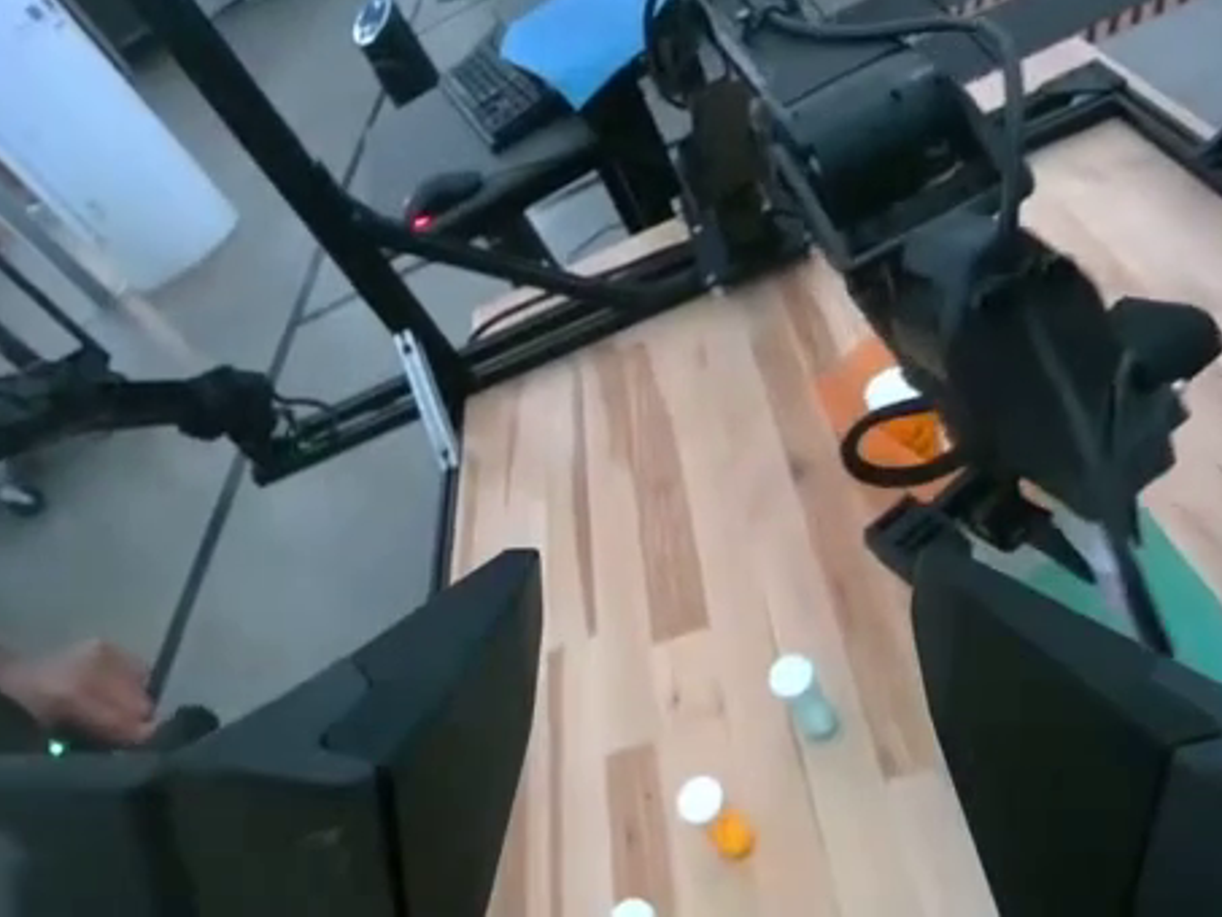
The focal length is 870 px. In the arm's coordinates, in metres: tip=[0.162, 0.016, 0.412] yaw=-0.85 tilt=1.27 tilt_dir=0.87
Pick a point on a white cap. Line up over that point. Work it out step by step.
White cap: pixel (700, 794)
Going straight down, the gripper lands: below the image
Gap right in the image: about -0.143 m
Gap up in the image: about 0.172 m
Image right, in the arm's axes = (cos(yaw), sin(yaw)) = (cos(-0.85), sin(-0.85)) = (0.660, -0.751)
Image up, in the arm's axes = (-sin(yaw), cos(yaw)) = (0.751, 0.660)
Move = gap right * image right + gap up * image up = -0.143 * (0.660, -0.751) + 0.172 * (0.751, 0.660) = (0.035, 0.221) m
Target = tip + move = (0.162, 0.016) + (0.035, 0.221) = (0.197, 0.237) m
Distance to move = sqrt(0.035^2 + 0.221^2) = 0.224 m
Lined up to begin with (within 0.02 m)? 0.224 >= 0.02, so no
